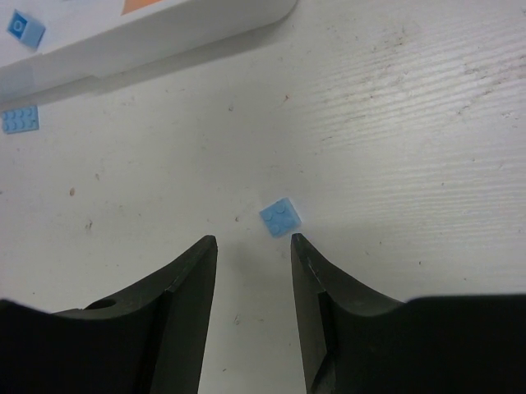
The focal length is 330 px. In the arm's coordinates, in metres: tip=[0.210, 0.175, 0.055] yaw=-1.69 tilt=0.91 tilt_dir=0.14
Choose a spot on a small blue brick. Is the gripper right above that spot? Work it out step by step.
Small blue brick: pixel (280, 217)
Going straight down, the gripper lands at: (271, 234)
Error right in the image ≈ 0.005 m
Error up in the image ≈ 0.010 m
Image right, in the arm's axes = (cos(yaw), sin(yaw)) = (cos(-1.69), sin(-1.69)) = (-0.119, -0.993)
Image up, in the arm's axes = (-sin(yaw), cos(yaw)) = (0.993, -0.119)
Move = error right × image right + error up × image up = 0.005 × (-0.119, -0.993) + 0.010 × (0.993, -0.119) = (0.009, -0.006) m
Target = tip + move = (0.210, 0.175) + (0.009, -0.006) = (0.219, 0.169) m
Length of the move = √(0.009² + (-0.006)²) = 0.011 m
Lined up (within 0.02 m)? 0.011 < 0.02, so yes
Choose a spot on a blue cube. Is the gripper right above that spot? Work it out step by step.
Blue cube: pixel (26, 29)
Going straight down, the gripper lands at: (271, 234)
Error right in the image ≈ -0.157 m
Error up in the image ≈ 0.131 m
Image right, in the arm's axes = (cos(yaw), sin(yaw)) = (cos(-1.69), sin(-1.69)) = (-0.119, -0.993)
Image up, in the arm's axes = (-sin(yaw), cos(yaw)) = (0.993, -0.119)
Move = error right × image right + error up × image up = -0.157 × (-0.119, -0.993) + 0.131 × (0.993, -0.119) = (0.149, 0.140) m
Target = tip + move = (0.210, 0.175) + (0.149, 0.140) = (0.359, 0.315) m
Length of the move = √(0.149² + 0.140²) = 0.204 m
Lined up (within 0.02 m)? 0.204 ≥ 0.02, so no
